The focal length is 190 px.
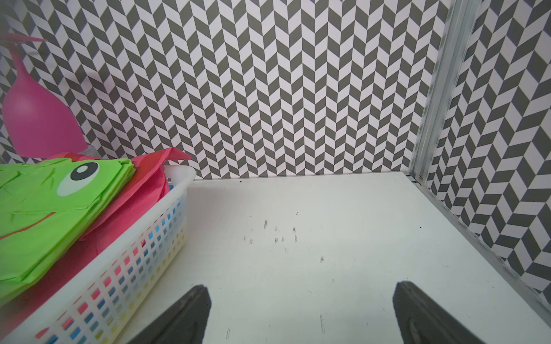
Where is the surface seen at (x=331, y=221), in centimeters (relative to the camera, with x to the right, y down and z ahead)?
(9.0, 7.5, 33.9)

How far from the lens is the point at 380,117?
0.443 m

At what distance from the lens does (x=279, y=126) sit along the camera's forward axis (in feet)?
1.478

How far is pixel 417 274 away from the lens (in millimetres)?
253

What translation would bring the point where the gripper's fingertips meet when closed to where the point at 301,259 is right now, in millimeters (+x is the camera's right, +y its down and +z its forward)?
(24, 60, 180)

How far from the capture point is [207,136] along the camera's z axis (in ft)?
1.511

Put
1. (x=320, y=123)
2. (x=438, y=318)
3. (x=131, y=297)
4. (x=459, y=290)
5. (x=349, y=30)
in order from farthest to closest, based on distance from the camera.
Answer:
(x=320, y=123)
(x=349, y=30)
(x=459, y=290)
(x=131, y=297)
(x=438, y=318)

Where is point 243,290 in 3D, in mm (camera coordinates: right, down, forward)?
(-46, 131, 237)

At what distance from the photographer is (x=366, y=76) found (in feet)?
1.333

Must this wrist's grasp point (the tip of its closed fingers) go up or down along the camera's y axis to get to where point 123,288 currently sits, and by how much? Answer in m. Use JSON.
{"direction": "down", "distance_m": 0.047}

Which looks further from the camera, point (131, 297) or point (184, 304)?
point (131, 297)

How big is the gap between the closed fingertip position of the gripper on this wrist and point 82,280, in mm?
150

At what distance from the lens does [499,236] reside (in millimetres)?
310

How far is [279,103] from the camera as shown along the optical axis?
430 millimetres

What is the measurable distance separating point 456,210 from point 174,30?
25.61 inches

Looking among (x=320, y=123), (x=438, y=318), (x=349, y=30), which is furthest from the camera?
(x=320, y=123)

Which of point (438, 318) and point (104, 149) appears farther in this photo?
point (104, 149)

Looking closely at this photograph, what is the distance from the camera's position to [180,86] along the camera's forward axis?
0.412 m

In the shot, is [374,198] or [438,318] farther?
[374,198]

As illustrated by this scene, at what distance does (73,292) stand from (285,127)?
1.310ft

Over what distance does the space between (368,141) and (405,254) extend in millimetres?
266

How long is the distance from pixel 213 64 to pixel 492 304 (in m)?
0.542

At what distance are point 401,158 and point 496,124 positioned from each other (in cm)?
19.0

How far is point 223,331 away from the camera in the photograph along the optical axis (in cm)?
20.0

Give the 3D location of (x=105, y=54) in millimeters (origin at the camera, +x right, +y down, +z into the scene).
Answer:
(-348, -226, 383)

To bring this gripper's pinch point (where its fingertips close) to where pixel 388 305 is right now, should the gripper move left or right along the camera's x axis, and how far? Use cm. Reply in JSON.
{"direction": "right", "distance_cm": 11.7}

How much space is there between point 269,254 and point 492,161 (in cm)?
38.8
